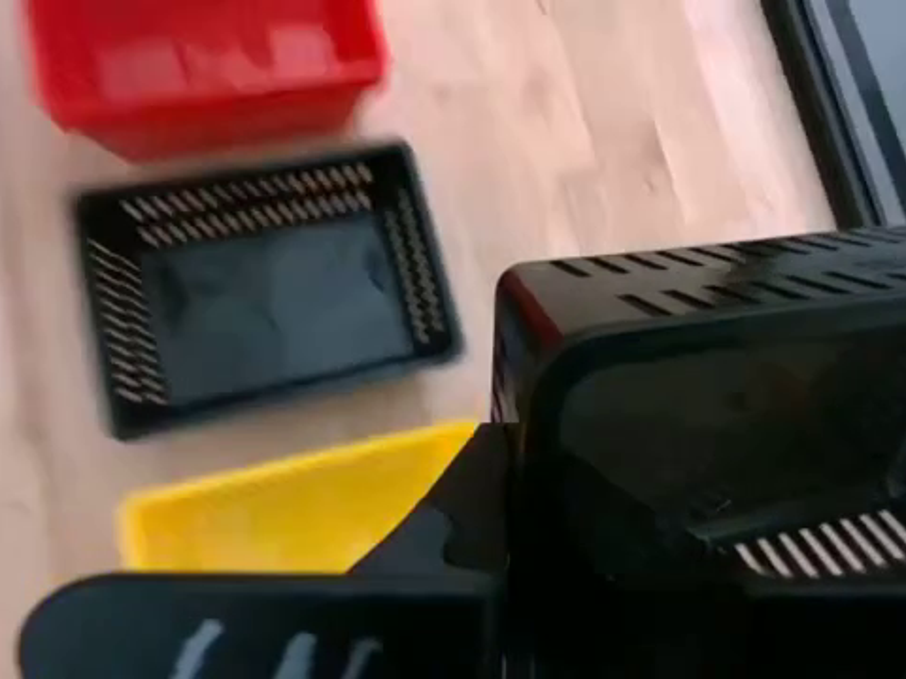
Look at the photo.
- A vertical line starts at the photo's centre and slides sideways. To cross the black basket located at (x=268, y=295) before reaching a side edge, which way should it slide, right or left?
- left
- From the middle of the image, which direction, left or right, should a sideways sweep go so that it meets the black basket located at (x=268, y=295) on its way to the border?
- left
